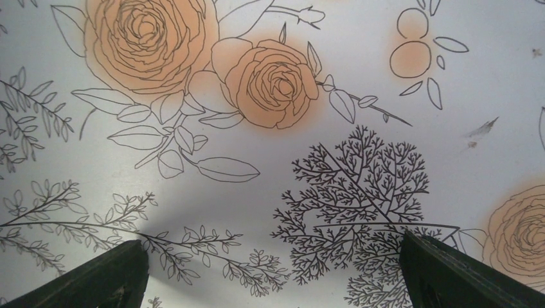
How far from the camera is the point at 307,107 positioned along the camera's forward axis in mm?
87

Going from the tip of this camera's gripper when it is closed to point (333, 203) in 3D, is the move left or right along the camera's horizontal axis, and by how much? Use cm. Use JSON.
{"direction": "right", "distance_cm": 1.8}

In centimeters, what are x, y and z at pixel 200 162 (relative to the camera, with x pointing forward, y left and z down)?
(9.0, 2.4, 0.2)

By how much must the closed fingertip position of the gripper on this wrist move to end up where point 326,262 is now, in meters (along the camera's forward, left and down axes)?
(0.002, -0.017, 0.004)

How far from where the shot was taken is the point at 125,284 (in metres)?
0.08

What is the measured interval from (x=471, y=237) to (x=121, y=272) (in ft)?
0.38

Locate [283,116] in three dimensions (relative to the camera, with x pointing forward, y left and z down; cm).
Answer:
(8.7, -0.3, -1.3)

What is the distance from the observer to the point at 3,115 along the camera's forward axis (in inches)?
3.44

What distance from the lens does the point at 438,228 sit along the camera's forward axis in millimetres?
94

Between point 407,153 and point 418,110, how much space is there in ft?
0.04

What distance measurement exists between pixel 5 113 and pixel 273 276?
103 millimetres

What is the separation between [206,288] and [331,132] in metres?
0.07

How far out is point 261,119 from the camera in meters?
0.09

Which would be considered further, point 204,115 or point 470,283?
point 204,115

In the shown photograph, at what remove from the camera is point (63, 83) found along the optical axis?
85mm

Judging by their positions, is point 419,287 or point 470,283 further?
point 419,287

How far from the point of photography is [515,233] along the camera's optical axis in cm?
9.4

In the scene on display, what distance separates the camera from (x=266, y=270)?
9.8 cm

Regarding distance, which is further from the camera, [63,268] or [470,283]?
[63,268]

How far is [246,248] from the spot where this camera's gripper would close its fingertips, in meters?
0.01

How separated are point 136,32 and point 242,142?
0.151 ft

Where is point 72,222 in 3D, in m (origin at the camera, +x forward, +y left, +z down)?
(0.095, 0.070, 0.023)

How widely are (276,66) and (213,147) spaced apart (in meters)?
0.03

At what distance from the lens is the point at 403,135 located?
88 millimetres
